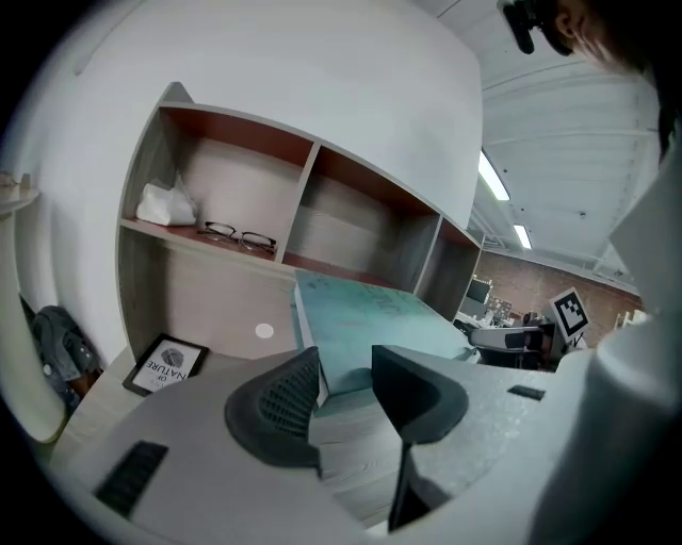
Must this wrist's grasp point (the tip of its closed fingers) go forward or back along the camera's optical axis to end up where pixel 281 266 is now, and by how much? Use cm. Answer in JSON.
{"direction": "forward", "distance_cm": 13.4}

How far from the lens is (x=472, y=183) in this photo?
534 millimetres

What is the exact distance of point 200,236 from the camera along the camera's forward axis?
0.715 ft

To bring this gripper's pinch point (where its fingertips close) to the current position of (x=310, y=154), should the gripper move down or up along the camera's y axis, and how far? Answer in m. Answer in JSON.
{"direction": "up", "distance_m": 0.231}

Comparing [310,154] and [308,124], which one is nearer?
[310,154]

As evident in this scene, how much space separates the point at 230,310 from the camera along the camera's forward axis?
35.4 cm

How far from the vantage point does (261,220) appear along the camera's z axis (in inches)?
12.92

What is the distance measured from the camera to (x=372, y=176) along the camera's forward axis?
0.916 feet

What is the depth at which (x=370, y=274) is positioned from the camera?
459 mm

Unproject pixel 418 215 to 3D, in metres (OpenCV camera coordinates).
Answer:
(0.202, -0.148, 0.400)

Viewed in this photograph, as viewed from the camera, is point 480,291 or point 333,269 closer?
point 333,269

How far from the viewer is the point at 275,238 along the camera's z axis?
0.35 meters

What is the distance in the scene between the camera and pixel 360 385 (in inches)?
3.64

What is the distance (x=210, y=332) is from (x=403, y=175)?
70.4cm

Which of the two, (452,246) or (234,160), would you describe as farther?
(452,246)

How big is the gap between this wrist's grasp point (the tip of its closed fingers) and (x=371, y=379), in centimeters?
2.7

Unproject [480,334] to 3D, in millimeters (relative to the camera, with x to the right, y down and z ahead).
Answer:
(183, 87, 168)

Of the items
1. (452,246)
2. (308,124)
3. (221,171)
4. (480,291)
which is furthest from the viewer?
(480,291)

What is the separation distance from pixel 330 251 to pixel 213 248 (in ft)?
0.85

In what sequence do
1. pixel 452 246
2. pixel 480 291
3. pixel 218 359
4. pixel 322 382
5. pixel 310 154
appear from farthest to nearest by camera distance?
pixel 480 291
pixel 452 246
pixel 218 359
pixel 310 154
pixel 322 382

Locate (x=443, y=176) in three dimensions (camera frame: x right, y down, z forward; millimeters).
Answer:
(356, -335, 469)

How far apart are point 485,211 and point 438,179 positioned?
371.2 cm

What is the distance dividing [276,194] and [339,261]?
0.732 feet

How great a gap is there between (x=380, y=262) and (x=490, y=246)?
5.88m

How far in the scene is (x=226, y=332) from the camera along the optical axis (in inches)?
14.28

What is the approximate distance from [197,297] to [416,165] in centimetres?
71.5

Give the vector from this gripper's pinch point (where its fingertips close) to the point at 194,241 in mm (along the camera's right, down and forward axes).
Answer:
(-235, -98, 81)
